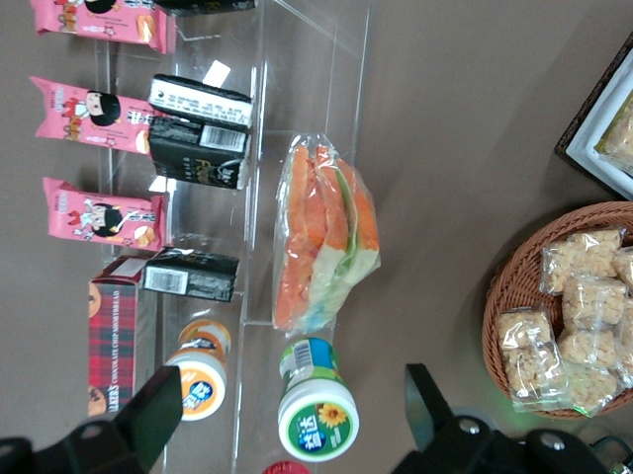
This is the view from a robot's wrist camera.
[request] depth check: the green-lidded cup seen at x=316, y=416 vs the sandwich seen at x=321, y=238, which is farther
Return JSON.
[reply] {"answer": "green-lidded cup"}
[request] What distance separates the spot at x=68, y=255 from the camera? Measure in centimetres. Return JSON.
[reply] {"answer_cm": 43.5}
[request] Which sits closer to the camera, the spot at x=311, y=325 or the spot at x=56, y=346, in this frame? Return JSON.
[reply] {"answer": "spot at x=311, y=325"}
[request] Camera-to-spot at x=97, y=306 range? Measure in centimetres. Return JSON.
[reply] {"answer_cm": 33.9}
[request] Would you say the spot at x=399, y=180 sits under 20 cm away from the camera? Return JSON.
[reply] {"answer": false}
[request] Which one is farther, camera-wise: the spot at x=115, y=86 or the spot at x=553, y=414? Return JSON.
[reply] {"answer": "spot at x=553, y=414"}
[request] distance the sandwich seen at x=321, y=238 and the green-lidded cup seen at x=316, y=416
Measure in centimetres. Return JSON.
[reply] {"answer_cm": 12.7}
